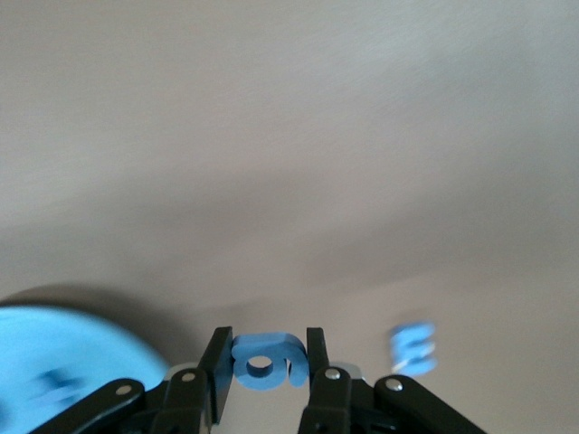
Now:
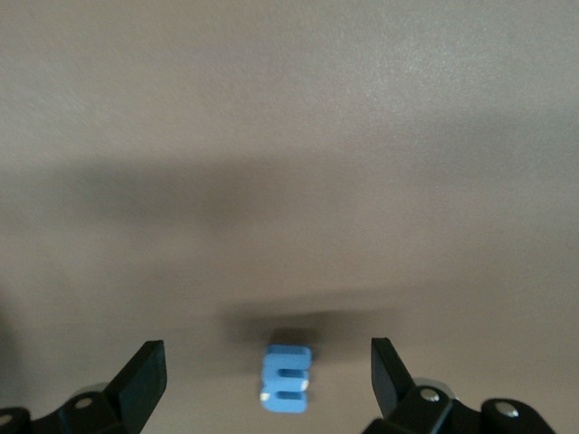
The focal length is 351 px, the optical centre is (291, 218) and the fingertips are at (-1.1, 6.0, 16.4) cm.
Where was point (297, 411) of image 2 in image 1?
[429, 369]
